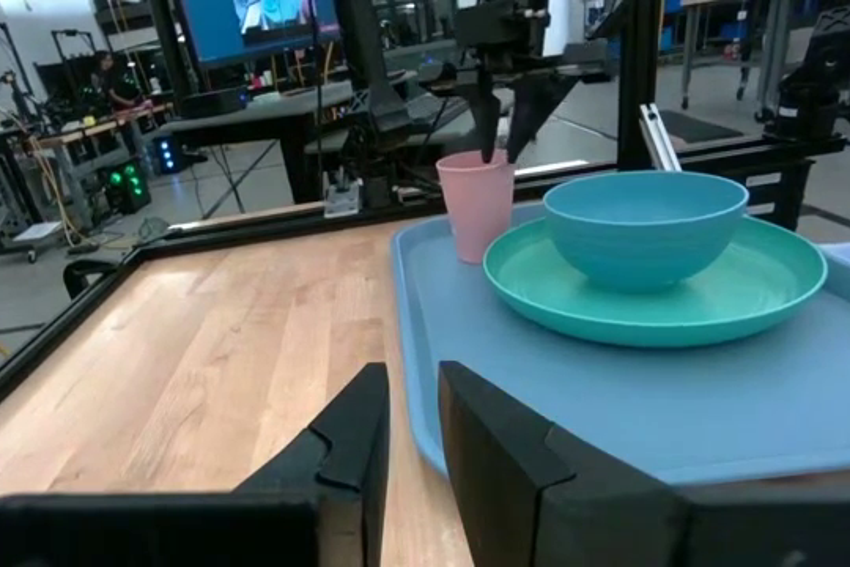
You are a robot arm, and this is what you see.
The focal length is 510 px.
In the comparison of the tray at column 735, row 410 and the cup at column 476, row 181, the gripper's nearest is the tray.
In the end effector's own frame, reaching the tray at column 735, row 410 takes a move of 21.4 cm right, 11.6 cm down and 16.4 cm forward.
